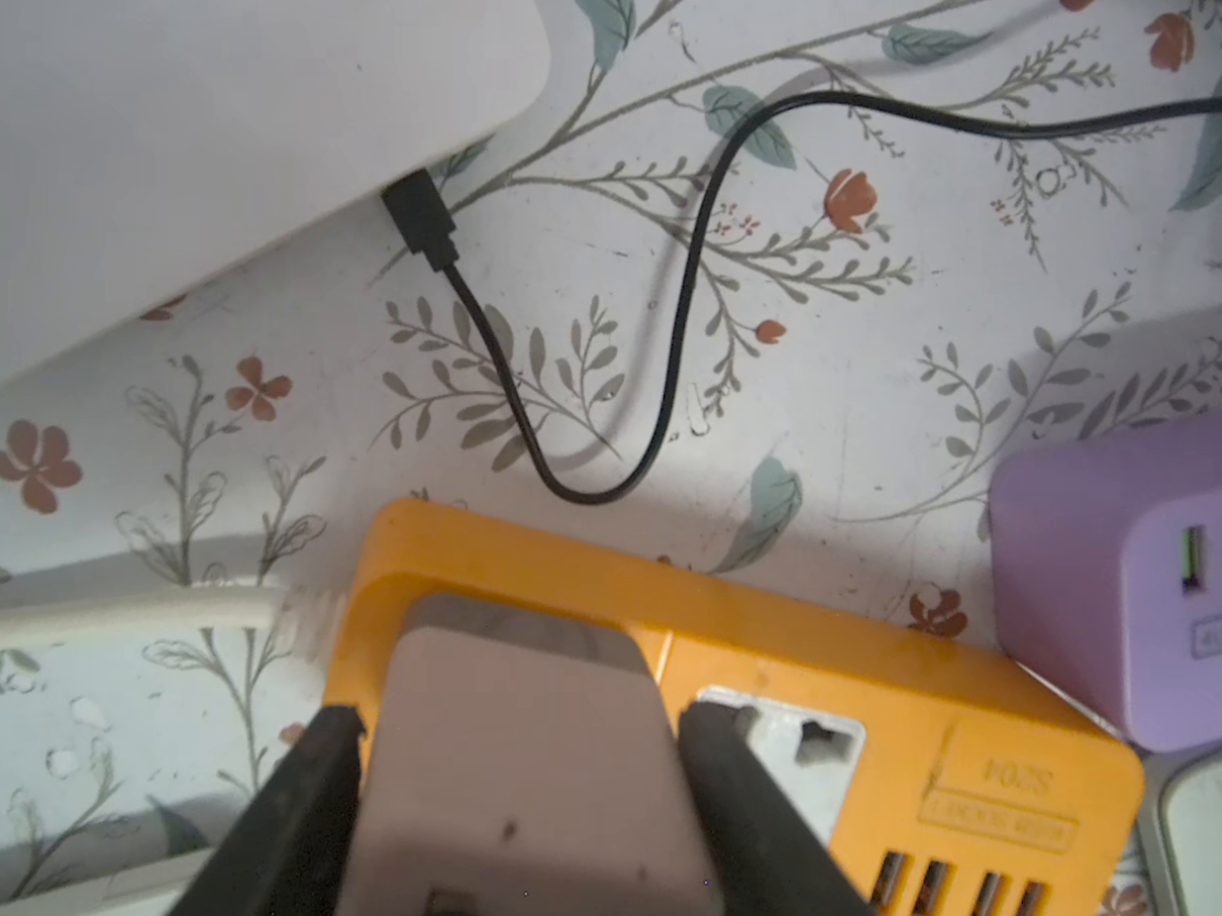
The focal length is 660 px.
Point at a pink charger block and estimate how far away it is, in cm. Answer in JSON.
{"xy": [524, 824], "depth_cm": 6.5}
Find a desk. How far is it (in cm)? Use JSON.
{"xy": [814, 349], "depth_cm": 13.4}
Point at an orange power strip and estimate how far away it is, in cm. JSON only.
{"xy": [915, 730], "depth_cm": 12.2}
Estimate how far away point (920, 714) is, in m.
0.121
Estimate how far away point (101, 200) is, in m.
0.111
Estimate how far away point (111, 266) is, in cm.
11.3
